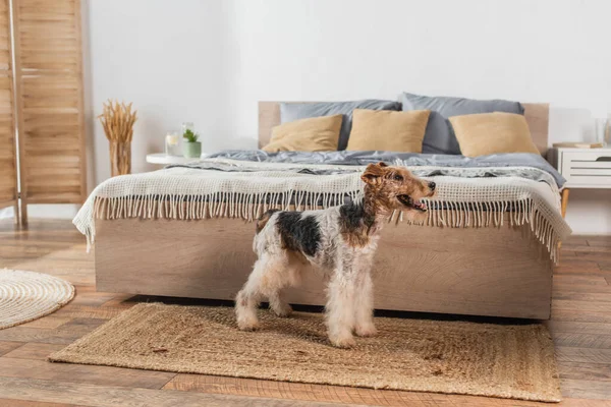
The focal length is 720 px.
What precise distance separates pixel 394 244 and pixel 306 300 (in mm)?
416

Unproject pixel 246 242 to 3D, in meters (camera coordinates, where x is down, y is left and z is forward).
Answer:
(0.15, 0.23, 2.85)

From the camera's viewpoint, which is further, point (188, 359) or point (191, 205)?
point (191, 205)

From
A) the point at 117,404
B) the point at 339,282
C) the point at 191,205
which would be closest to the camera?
the point at 117,404

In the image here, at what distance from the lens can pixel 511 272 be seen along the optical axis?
2.64m

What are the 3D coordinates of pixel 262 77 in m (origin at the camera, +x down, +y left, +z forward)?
(-0.87, 0.30, 5.00)

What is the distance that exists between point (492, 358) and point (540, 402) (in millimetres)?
329

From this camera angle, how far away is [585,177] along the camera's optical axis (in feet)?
14.1

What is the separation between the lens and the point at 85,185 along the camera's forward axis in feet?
16.8

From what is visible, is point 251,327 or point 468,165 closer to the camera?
point 251,327

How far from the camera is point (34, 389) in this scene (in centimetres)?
209

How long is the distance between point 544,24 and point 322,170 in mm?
2205

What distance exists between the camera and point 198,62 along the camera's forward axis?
16.6 feet

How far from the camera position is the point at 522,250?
2.62 meters

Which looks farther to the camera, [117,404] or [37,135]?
[37,135]

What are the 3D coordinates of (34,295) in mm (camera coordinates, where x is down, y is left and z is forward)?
(397, 1168, 3117)

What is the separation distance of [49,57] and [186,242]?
2.71 metres

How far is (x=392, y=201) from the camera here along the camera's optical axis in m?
2.30

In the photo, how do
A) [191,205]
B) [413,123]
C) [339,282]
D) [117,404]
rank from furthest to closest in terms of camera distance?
[413,123]
[191,205]
[339,282]
[117,404]

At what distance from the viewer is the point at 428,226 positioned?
269 centimetres

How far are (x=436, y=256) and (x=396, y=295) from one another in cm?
21

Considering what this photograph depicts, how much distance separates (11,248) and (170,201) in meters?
1.77

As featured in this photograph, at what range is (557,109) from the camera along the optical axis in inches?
183
